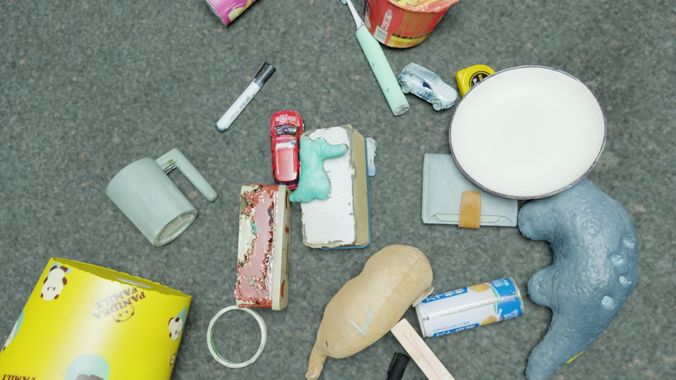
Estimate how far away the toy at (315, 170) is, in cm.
64.5
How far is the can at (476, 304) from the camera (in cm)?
64.9
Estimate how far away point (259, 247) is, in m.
0.634
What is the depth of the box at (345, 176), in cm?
68.0
